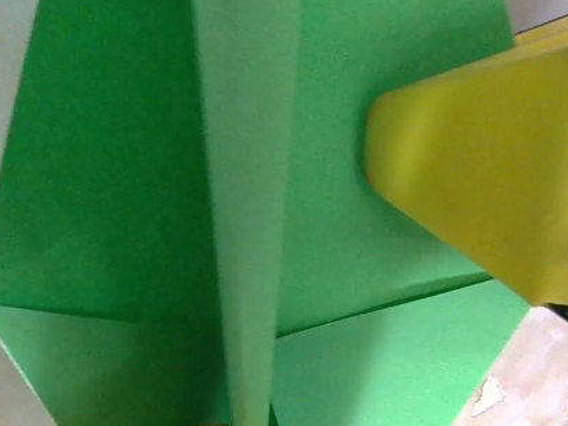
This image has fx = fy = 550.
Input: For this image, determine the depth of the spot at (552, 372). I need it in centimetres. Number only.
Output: 18.9
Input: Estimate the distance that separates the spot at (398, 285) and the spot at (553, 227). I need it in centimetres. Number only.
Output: 3.9
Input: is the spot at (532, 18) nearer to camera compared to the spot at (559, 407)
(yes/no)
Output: Yes.
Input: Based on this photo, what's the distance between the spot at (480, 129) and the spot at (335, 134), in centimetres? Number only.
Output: 2.4
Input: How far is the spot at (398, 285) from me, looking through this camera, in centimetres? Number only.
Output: 10.1
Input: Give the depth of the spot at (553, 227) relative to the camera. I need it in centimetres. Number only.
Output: 6.6
